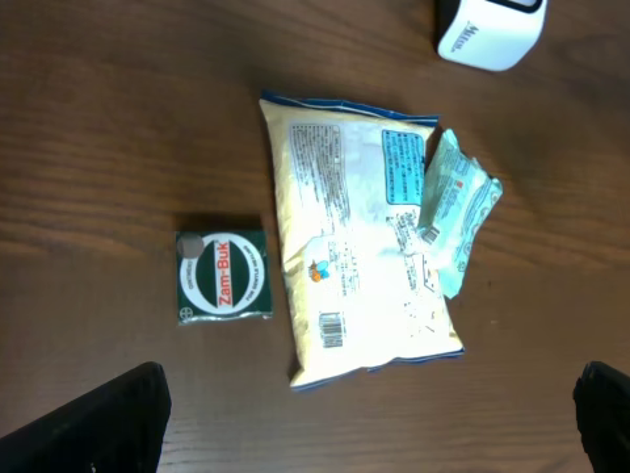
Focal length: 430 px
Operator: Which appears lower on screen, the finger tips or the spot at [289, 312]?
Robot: the finger tips
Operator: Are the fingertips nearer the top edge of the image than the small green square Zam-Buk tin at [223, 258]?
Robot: no
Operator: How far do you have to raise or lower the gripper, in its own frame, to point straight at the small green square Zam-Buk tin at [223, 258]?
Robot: 2.8 inches down
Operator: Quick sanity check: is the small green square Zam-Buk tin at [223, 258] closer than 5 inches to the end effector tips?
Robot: no
